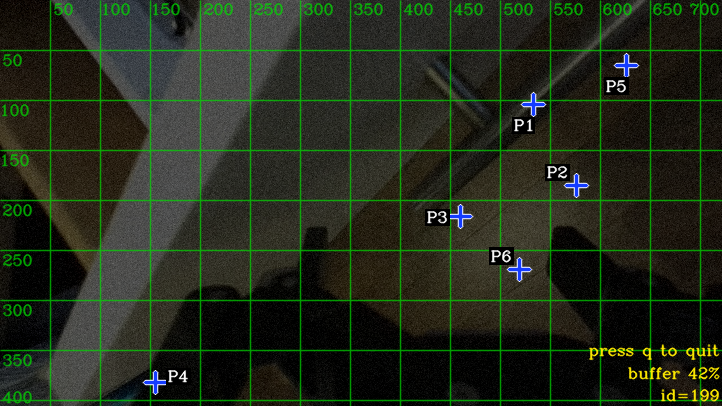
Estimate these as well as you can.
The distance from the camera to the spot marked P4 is 8.0 cm.
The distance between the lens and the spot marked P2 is 92.9 cm.
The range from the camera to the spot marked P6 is 103.5 cm.
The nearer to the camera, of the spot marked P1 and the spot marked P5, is the spot marked P1.
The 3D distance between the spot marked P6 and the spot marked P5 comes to 50.6 cm.
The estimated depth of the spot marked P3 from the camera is 109.3 cm.
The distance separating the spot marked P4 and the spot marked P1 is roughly 12.3 cm.
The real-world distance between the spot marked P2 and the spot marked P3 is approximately 28.5 cm.
